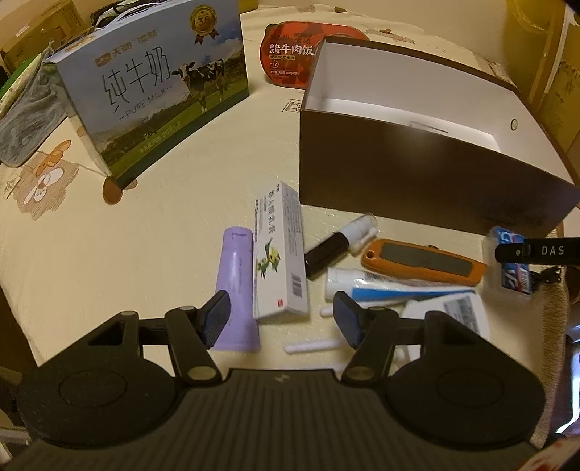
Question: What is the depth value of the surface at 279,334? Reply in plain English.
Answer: 0.224m.

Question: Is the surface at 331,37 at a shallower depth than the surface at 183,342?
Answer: No

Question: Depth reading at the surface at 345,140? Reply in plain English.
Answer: I'd estimate 0.212m.

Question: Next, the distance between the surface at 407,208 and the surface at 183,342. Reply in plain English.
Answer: It comes to 0.256m.

